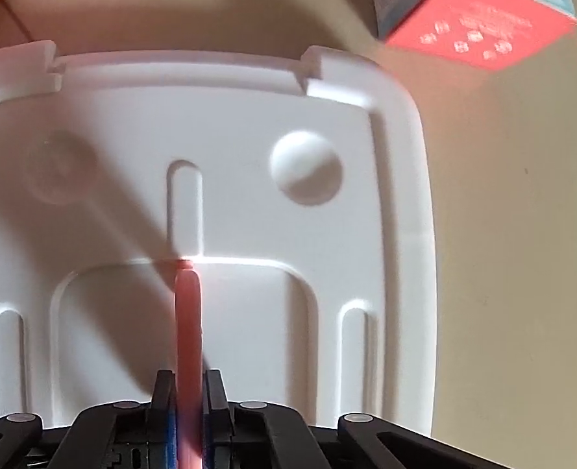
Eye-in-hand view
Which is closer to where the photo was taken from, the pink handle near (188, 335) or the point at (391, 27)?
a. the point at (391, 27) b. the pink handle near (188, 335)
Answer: b
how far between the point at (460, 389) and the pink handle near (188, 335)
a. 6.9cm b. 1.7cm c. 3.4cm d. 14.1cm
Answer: d
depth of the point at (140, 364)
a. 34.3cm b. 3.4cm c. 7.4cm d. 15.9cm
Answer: d
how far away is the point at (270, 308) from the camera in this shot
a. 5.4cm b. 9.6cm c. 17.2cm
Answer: c
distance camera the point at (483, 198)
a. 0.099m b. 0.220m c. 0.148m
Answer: b
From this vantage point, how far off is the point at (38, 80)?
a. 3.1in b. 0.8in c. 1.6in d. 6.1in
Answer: d
